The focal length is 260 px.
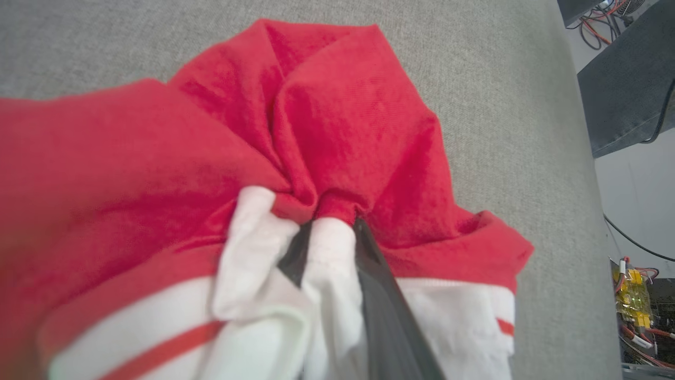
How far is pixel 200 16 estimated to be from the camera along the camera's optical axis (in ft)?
0.368

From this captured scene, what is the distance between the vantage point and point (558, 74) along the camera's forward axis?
0.556ft

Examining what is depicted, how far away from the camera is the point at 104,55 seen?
0.322ft

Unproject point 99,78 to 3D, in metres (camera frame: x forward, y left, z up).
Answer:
(0.095, 0.090, 0.039)

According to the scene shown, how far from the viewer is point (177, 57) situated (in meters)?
0.104

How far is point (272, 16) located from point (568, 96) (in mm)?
191

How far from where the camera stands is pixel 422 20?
14.9 centimetres

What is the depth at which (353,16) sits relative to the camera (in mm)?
134

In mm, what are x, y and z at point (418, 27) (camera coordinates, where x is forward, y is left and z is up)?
(147, -47, 88)

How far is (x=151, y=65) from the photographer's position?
0.100 metres

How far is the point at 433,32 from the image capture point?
14.9 cm

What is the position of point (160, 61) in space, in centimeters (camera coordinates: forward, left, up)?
(10.2, 7.0, 4.8)

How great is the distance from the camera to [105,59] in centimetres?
9.8
